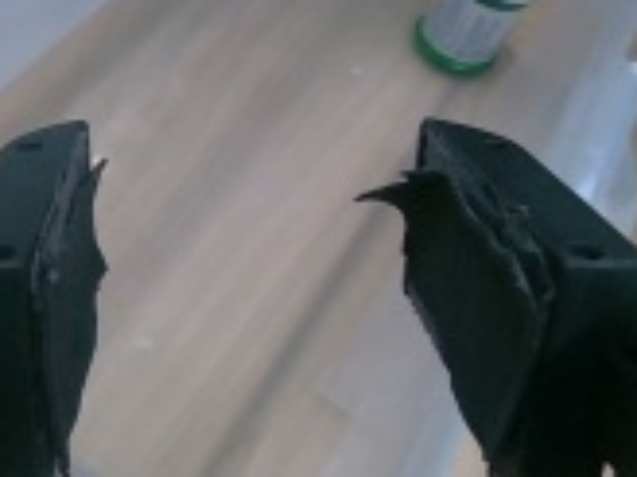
From the viewpoint of this photo, the spot at 510,319 is 0.088 m away.
The camera sees the spot at 576,451 at a depth of 0.088 m.
Comparing the spot at 122,265 and the spot at 355,195, the smaller distance from the camera belongs to the spot at 122,265.
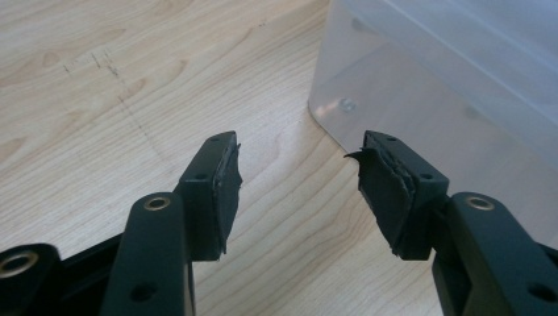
From the viewpoint of this photo, the spot at 294,157 is 0.187 m away.
The camera sees the spot at 188,55 at a depth of 0.222 m.
Comparing the spot at 340,13 and the spot at 277,229, the smaller distance from the camera belongs to the spot at 340,13.
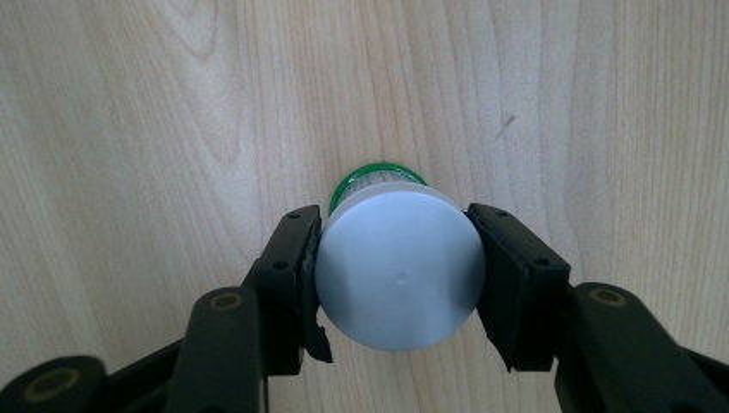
From the viewpoint of this photo, the spot at 391,336 is 0.080 m away.
The camera sees the spot at 162,166 at a depth of 0.134 m.
Comparing the spot at 306,334 and the spot at 160,126, the smaller distance from the camera belongs to the spot at 306,334.
